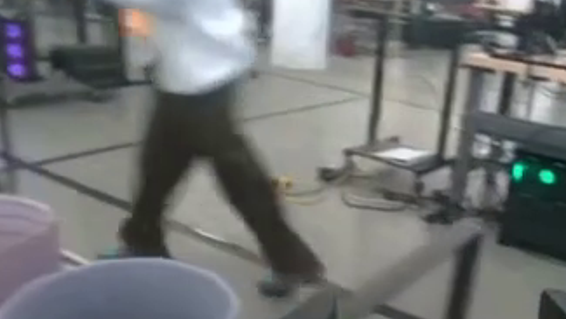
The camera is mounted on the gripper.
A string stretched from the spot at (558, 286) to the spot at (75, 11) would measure four hundred nineteen centimetres.
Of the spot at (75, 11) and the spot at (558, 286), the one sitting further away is the spot at (75, 11).
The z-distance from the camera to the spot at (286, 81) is five hundred forty-four centimetres.
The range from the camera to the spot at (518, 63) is two hundred sixty centimetres.
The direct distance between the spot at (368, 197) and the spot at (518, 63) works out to one hundred six centimetres.
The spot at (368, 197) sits three hundred eleven centimetres from the camera.
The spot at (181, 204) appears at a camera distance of three hundred one centimetres.
